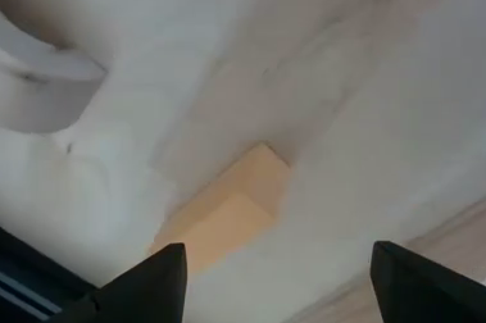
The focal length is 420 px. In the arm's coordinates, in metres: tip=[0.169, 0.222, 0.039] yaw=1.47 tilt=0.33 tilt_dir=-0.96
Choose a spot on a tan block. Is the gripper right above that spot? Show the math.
Tan block: at (231, 212)
Where the gripper would land: (302, 173)
Offset right in the image ≈ -0.018 m
Offset up in the image ≈ 0.000 m
Image right, in the arm's axes = (cos(yaw), sin(yaw)) = (cos(1.47), sin(1.47)) = (0.101, 0.995)
Image up, in the arm's axes = (-sin(yaw), cos(yaw)) = (-0.995, 0.101)
Move = offset right · image right + offset up · image up = -0.018 · (0.101, 0.995) + 0.000 · (-0.995, 0.101) = (-0.002, -0.018) m
Goal = tip + move = (0.169, 0.222) + (-0.002, -0.018) = (0.167, 0.204) m
Length of the move = √((-0.002)² + (-0.018)²) = 0.018 m
Lined up (within 0.02 m)? 0.018 < 0.02, so yes
